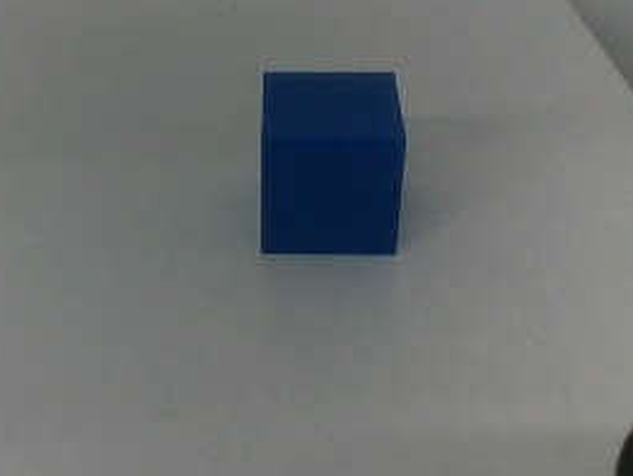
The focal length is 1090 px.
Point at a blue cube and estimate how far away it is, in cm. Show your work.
Pixel: (332, 124)
Endpoints: (333, 73), (333, 252)
Apparent size = 252 - 73 = 179 px
Physical size ≈ 6.5 cm
Depth = focal length * physical size / apparent size = 1090 * 6.5 / 179 = 39.6 cm
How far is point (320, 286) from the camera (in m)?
0.38
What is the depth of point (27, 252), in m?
0.40
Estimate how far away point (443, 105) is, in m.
0.48
